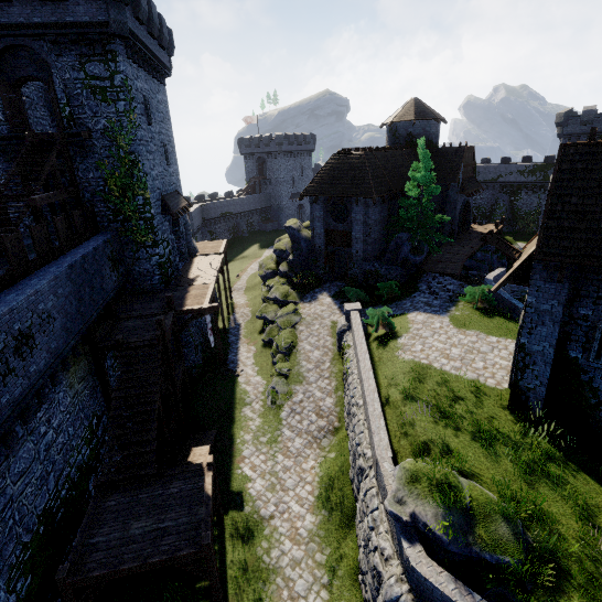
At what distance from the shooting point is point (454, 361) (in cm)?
1637

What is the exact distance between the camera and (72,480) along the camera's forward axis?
1398 cm

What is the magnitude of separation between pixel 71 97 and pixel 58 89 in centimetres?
58

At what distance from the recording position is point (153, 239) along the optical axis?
69.9 feet

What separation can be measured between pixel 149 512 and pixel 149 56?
80.0ft

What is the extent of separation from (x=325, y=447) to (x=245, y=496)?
4445 mm

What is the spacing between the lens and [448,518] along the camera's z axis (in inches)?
357

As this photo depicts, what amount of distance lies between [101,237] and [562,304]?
20.9 m

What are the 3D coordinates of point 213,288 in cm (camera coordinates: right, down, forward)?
(-555, -86, 2228)

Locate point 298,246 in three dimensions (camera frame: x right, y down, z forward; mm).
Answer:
(-255, -5115, 32307)

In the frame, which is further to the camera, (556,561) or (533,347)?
(533,347)

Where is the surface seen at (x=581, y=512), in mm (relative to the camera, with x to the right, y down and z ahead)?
(7385, 5521, 9720)

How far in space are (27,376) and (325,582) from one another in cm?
1190

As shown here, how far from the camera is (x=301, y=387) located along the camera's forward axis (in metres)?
20.9

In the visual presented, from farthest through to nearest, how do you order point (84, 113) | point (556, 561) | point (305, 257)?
1. point (305, 257)
2. point (84, 113)
3. point (556, 561)

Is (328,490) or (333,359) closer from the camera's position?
(328,490)

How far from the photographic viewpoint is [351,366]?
18644 mm

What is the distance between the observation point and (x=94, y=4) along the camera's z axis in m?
16.1

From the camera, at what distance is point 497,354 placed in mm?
16676

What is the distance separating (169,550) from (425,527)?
730cm

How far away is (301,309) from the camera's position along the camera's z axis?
27809mm

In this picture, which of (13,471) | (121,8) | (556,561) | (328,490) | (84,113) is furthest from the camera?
(84,113)

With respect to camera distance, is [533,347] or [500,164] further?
[500,164]
